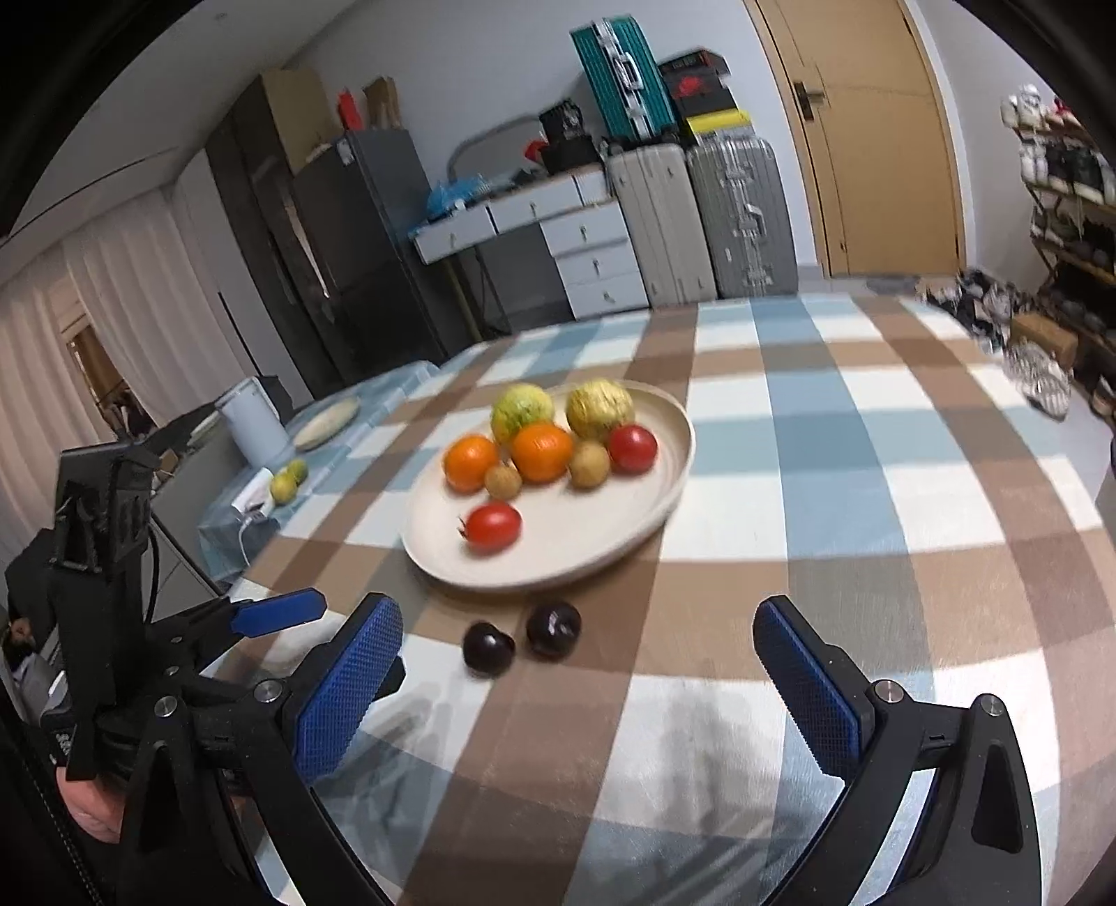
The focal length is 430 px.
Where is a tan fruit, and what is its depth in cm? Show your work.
Location: (591, 467)
Edge pixels: (589, 441), (589, 489)
Apparent span = 489 - 441 = 48 px
True span ≈ 3.0 cm
Depth = focal length × true span / apparent span = 430 × 3.0 / 48 = 26.9 cm
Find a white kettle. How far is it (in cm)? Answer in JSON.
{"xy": [250, 413], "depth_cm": 92.1}
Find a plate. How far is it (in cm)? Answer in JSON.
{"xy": [331, 419], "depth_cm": 95.1}
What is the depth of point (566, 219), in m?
1.685
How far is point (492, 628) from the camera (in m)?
0.195
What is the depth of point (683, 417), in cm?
27.0
